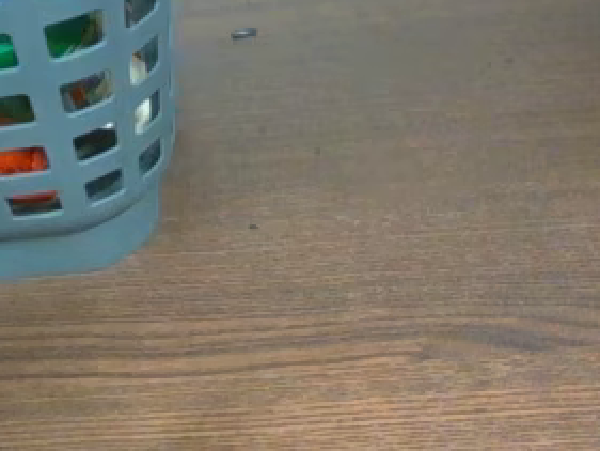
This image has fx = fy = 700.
How far does the spot at pixel (120, 364) sit from the spot at pixel (67, 358)? (Unit: cm)

2.3

I need to know if the spot at pixel (263, 434) is closer than 10 cm to the camera.

No.

How far is the spot at pixel (135, 328) from the spot at pixel (396, 358)? (Unit: cm)

10.7

depth from camera for the spot at pixel (248, 242)
(Unit: cm)

32.3

how far away is the spot at pixel (135, 328) from the camera in this shot
(Unit: cm)

28.5

Can you tell how far the spot at pixel (396, 358) is from the camera? (Unit: cm)

27.6

